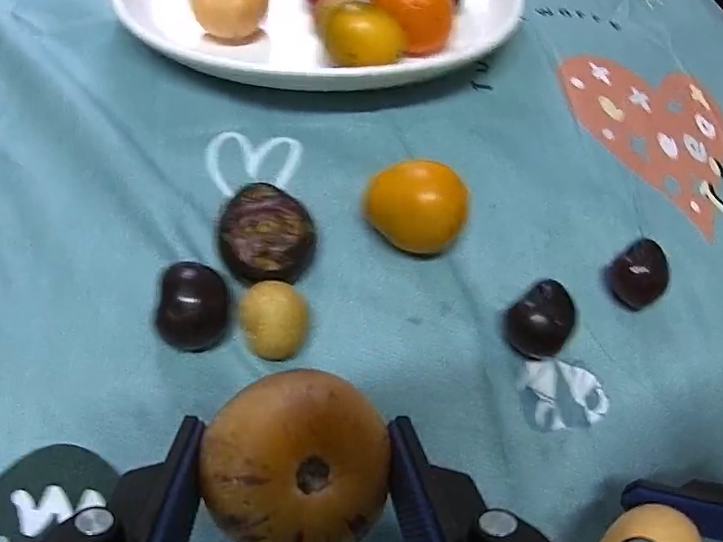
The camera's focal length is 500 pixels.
If I tell someone standing where the camera is to look right of the wrinkled dark purple fruit near (536, 325) to find the small tan fruit near (273, 310), is that correct advice?
Options: no | yes
no
Answer false or true: the small tan fruit near (273, 310) is to the right of the wrinkled dark purple fruit near (536, 325).
Options: false | true
false
